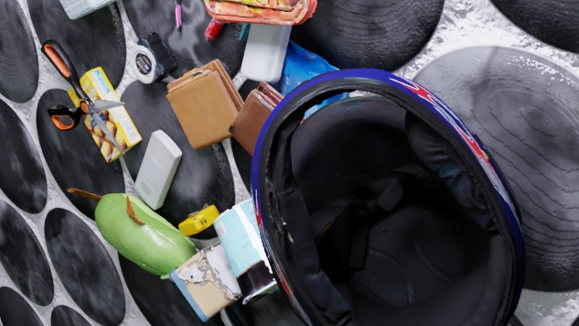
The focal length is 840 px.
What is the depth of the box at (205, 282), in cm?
120.8
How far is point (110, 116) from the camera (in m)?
1.36
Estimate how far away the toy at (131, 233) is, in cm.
137.7
